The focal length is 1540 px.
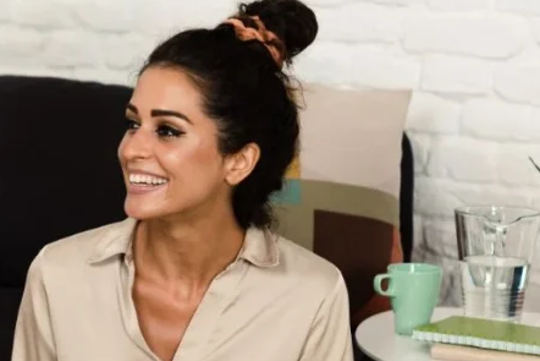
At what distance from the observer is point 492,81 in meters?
3.14

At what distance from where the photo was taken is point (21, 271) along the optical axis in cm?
294

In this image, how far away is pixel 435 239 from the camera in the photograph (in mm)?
3222

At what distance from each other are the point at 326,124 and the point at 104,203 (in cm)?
45

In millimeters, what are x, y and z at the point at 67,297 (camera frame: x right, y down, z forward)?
(-274, 159, 2071)

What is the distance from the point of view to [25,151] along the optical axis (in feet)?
9.78

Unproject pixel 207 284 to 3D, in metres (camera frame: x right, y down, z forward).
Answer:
(-0.09, 0.14, 2.10)

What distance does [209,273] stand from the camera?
2.10 metres

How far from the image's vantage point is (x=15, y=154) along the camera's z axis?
2.99m

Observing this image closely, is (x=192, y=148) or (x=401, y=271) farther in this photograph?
(x=401, y=271)

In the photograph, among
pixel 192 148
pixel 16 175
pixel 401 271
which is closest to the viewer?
pixel 192 148

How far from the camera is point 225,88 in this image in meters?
2.03

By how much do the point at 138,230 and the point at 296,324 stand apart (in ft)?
0.85

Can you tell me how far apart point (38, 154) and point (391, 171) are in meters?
0.68

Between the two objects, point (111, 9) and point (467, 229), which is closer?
point (467, 229)

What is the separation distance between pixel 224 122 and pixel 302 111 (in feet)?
3.14

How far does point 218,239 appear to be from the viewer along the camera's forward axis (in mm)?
2086

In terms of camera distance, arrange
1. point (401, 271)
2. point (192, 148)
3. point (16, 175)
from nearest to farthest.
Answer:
point (192, 148) < point (401, 271) < point (16, 175)

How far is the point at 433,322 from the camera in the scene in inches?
100

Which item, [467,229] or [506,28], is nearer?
[467,229]

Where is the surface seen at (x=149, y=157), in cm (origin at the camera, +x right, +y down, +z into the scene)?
(-16, -3, 199)

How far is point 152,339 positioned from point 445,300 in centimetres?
124

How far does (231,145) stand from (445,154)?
123 cm
